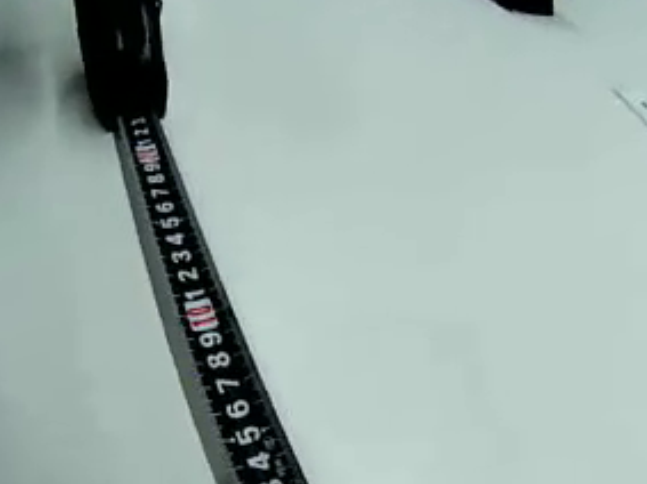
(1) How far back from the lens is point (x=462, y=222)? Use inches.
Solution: Roughly 9.3 in from the viewpoint.
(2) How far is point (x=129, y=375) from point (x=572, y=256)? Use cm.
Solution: Around 22.1 cm, point to point.
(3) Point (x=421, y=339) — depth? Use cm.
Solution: Looks like 19.5 cm.
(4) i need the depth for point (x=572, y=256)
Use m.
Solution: Close to 0.233 m.
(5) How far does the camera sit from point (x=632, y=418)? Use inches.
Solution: Depth: 7.2 in.
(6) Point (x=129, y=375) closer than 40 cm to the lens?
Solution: yes
